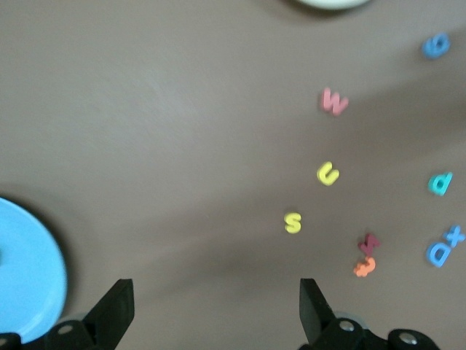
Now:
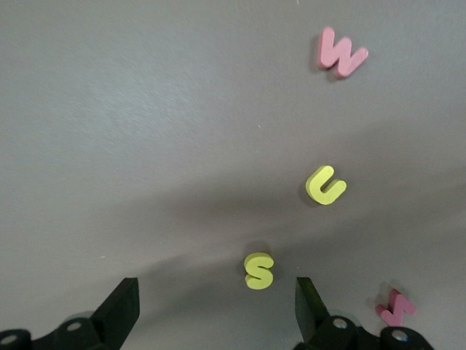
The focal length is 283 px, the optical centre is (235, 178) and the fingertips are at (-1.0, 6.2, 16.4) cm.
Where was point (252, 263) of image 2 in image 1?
[289, 217]
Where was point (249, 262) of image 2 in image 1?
[287, 217]
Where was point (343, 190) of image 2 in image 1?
[337, 176]
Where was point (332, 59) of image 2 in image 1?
[329, 106]
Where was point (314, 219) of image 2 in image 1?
[322, 194]
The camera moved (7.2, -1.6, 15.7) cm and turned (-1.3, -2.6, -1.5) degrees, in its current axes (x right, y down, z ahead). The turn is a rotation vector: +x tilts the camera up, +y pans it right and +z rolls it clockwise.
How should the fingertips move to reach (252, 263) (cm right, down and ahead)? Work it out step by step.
Match in image 1: (289, 217)
Lens distortion: small
With the camera's turn undone = (289, 217) rotated by (1.3, 2.6, 1.5) degrees = (301, 212)
Disparity in y = 212 - 263 = -51 px
Pixels from centre = 212 - 178 = 34 px
Depth = (focal length × move down - pixels from centre × move ahead) / disparity = (283 × (-1.6) - 34 × 15.7) / (-51) = (-452.8 - 533.8) / (-51) = -986.6 / (-51) = 19.3 cm
Right of the camera = (x - centre x) × depth / focal length = (252 - 235) × 19.3 / 283 = 1.2 cm
Down from the camera = (y - centre y) × depth / focal length = (263 - 178) × 19.3 / 283 = 5.8 cm
From the fingertips = (right, down, depth) - fingertips = (1.2, 5.8, 19.3) - (-1.0, 6.2, 16.4) = (2.2, -0.4, 2.9) cm
Would closing now pinch that exact spot? no
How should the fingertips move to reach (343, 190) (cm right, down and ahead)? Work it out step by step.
Match in image 1: (337, 176)
Lens distortion: small
With the camera's turn undone = (337, 176) rotated by (1.3, 2.6, 1.5) degrees = (352, 172)
Disparity in y = 172 - 190 = -18 px
Pixels from centre = 172 - 178 = -6 px
Depth = (focal length × move down - pixels from centre × move ahead) / disparity = (283 × (-1.6) - (-6) × 15.7) / (-18) = (-452.8 - (-94.2)) / (-18) = -358.6 / (-18) = 19.9 cm
Right of the camera = (x - centre x) × depth / focal length = (343 - 235) × 19.9 / 283 = 7.6 cm
Down from the camera = (y - centre y) × depth / focal length = (190 - 178) × 19.9 / 283 = 0.8 cm
From the fingertips = (right, down, depth) - fingertips = (7.6, 0.8, 19.9) - (-1.0, 6.2, 16.4) = (8.6, -5.4, 3.5) cm
Would closing now pinch that exact spot? no
